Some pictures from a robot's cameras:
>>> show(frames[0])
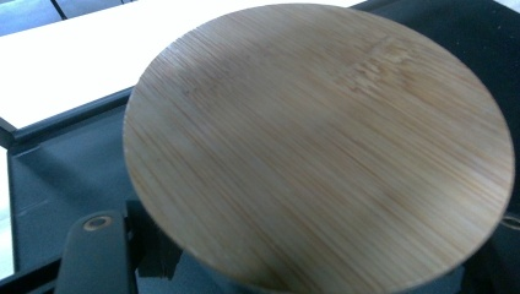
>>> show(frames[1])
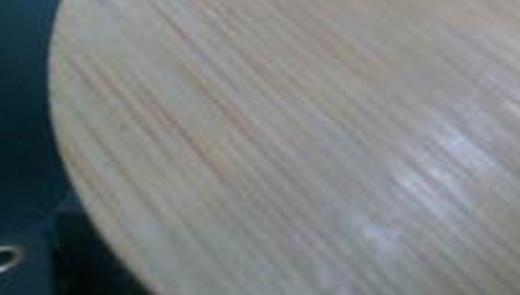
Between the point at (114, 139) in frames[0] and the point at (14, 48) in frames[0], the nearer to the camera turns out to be the point at (114, 139) in frames[0].
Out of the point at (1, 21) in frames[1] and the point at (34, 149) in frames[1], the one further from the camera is the point at (1, 21) in frames[1].
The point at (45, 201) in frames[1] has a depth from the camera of 164 millimetres.
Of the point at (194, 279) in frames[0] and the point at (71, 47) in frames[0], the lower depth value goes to the point at (194, 279) in frames[0].
